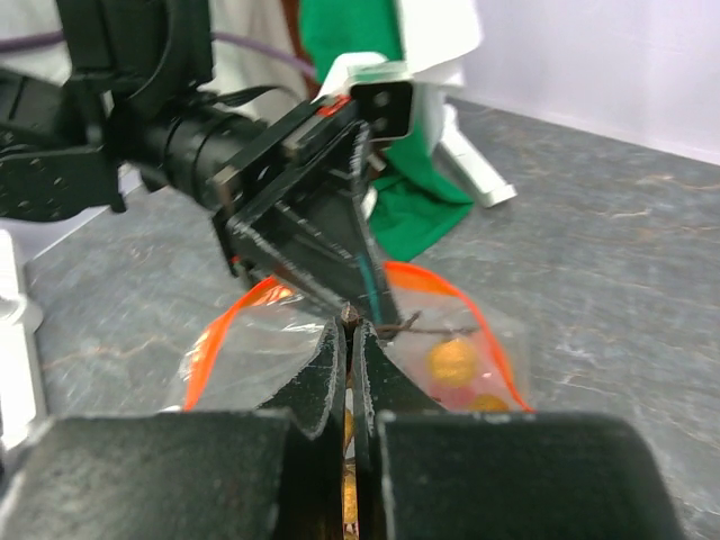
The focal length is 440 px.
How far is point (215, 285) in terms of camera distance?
1.678 ft

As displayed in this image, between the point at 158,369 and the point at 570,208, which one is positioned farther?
the point at 570,208

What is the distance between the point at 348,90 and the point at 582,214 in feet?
1.097

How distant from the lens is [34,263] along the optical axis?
1.980 ft

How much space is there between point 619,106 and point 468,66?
0.212 metres

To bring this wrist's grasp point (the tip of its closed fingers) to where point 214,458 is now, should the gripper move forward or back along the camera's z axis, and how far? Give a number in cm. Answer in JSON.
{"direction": "back", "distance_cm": 11.8}

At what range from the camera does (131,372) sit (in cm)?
45.4

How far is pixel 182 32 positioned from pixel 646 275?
0.429 metres

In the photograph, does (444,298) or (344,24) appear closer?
(444,298)

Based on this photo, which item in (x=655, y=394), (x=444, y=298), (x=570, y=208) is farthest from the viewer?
(x=570, y=208)

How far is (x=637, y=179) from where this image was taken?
1.612 feet

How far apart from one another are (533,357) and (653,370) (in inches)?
3.63

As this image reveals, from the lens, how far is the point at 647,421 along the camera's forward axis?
0.334 meters

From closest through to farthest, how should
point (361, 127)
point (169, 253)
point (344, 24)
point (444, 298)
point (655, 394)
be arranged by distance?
point (444, 298) → point (361, 127) → point (344, 24) → point (655, 394) → point (169, 253)

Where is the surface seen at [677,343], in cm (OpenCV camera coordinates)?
(27.0, 6.1, 36.7)

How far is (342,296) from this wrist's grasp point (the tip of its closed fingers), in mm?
45

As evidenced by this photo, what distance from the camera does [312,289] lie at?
0.193m

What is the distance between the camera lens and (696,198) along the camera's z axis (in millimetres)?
460

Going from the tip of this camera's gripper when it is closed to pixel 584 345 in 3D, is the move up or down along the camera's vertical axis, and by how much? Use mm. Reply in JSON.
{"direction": "down", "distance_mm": 45}

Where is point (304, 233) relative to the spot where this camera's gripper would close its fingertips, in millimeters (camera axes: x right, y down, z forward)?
(-23, -38, 57)

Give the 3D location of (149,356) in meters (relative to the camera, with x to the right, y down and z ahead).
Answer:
(-0.221, 0.090, 0.463)

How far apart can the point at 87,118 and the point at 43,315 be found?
16.40 inches

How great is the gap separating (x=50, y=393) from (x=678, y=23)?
75.1cm

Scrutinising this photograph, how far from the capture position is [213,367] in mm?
192

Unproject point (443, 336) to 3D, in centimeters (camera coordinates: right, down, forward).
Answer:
(4.0, 3.1, 20.7)

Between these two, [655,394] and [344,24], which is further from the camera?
[655,394]

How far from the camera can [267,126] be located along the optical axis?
9.70 inches
